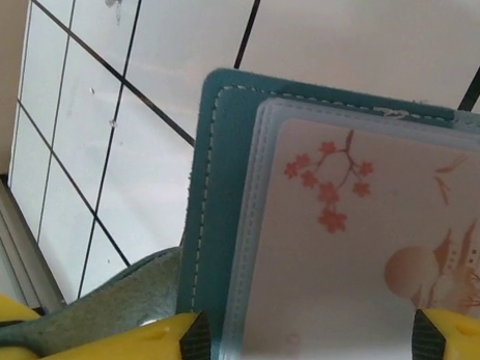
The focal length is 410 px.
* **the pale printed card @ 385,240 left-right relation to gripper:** Right.
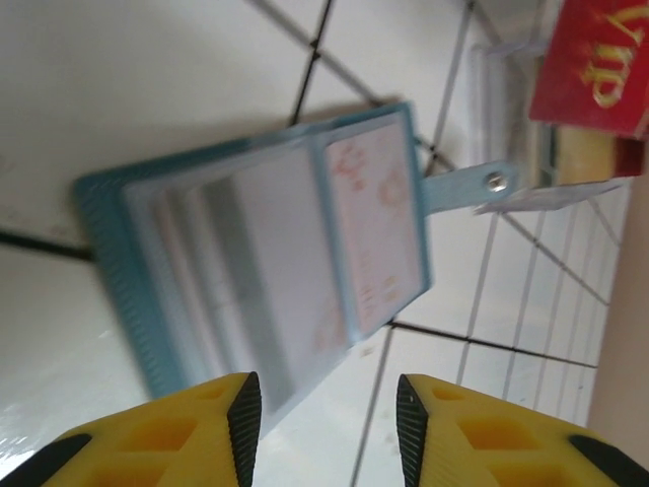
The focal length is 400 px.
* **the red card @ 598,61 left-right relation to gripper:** Right.
